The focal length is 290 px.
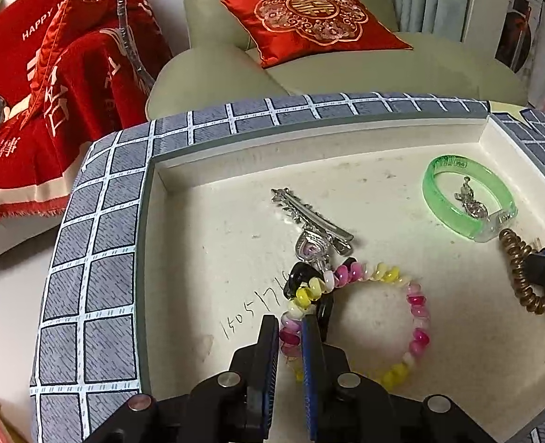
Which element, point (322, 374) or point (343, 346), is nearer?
point (322, 374)

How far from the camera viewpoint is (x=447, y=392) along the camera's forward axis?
103 millimetres

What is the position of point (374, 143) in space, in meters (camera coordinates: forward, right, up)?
(0.208, 0.078, 0.061)

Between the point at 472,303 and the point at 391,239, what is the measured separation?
62mm

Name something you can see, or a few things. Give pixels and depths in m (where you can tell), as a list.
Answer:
- pink-and-yellow coil bracelet (417, 317)
- silver hair clip (311, 219): 0.168 m
- red cushion (311, 18): 0.617 m
- beige armchair (335, 65): 0.569 m
- red blanket (6, 116)
- white tray (382, 153): 0.212 m

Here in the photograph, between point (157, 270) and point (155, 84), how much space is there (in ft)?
1.685

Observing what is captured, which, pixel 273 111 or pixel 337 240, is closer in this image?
pixel 337 240

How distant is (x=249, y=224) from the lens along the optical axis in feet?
0.579

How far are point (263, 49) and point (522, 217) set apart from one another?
690mm

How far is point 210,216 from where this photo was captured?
0.183 m

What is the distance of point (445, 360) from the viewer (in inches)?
4.45

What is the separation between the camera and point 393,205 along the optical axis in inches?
6.99

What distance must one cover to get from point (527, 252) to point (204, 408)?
19.2cm

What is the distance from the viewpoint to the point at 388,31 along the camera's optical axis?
661 mm

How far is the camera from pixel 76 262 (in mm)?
168

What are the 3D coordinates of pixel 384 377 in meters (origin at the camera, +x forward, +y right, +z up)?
(0.110, 0.050, -0.070)

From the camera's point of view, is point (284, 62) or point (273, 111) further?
point (284, 62)

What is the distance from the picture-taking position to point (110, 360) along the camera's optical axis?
0.417 ft
